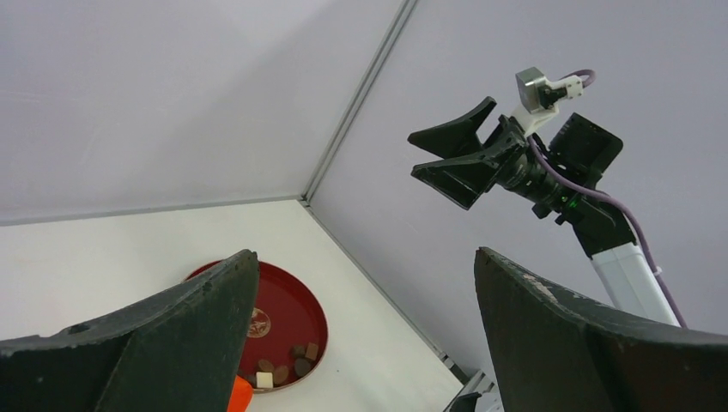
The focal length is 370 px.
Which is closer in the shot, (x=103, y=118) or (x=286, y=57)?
(x=103, y=118)

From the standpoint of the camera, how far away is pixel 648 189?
2.348 feet

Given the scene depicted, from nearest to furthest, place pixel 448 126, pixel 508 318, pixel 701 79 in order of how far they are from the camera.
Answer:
pixel 508 318 → pixel 448 126 → pixel 701 79

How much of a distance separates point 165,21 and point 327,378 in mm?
697

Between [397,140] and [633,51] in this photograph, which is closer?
[633,51]

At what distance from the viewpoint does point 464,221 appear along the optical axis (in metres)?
0.948

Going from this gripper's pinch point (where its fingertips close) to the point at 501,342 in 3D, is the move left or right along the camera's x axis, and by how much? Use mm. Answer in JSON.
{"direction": "right", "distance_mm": 43}

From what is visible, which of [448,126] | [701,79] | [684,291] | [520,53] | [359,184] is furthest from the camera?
[359,184]

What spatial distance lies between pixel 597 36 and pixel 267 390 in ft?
2.972

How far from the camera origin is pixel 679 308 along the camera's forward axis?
2.320 ft

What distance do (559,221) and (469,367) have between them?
638 mm

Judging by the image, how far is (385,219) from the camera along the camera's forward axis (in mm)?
1091

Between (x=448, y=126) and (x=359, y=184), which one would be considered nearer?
(x=448, y=126)

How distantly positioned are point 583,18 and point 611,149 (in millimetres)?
452

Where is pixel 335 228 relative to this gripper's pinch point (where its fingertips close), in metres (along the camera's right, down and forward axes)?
(-0.111, 0.050, 1.057)

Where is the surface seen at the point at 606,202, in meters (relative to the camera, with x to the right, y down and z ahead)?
(0.284, -0.006, 0.442)

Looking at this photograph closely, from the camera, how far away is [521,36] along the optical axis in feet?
2.696

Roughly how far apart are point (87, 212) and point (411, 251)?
76.3cm

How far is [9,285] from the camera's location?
554 millimetres

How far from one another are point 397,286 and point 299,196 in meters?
0.435

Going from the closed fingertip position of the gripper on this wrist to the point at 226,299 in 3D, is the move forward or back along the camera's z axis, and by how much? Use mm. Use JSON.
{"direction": "back", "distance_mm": 37}

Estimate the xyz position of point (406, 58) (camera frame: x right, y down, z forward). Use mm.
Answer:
(98, -400, 994)

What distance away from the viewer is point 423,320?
104.5cm

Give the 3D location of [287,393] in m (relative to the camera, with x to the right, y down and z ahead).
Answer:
(-0.143, 0.321, 0.637)

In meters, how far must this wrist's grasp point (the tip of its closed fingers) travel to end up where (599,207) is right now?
0.414

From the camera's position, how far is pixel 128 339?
6.7cm

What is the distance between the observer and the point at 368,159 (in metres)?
1.102
